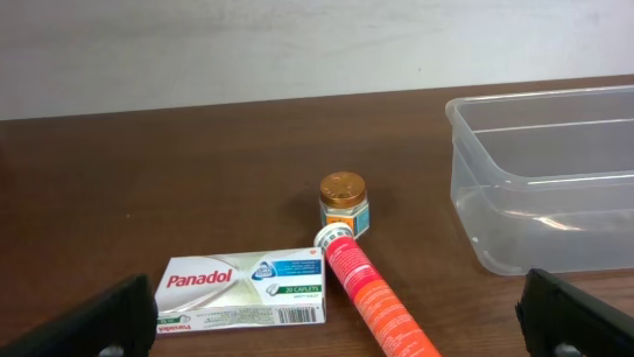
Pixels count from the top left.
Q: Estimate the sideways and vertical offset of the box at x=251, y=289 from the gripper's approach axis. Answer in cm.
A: Move the gripper 6.2 cm left and 12.7 cm down.
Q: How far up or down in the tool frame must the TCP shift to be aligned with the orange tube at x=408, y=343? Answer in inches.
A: Go 4.9 in down.
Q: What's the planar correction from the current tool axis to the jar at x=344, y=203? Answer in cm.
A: Go 0.4 cm right and 10.1 cm down.
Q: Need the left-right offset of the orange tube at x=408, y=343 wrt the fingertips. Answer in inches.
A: 1.6 in right, more or less.
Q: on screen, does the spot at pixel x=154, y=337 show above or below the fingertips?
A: The spot at pixel x=154, y=337 appears below the fingertips in the shot.
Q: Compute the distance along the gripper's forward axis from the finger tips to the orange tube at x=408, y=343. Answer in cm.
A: 8.2 cm from the fingertips.
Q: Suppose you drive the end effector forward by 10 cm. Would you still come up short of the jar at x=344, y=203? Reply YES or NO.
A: YES
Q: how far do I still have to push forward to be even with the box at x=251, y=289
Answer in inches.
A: Approx. 5.0 in.
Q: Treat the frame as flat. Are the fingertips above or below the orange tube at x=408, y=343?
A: In the frame, the fingertips are above the orange tube at x=408, y=343.
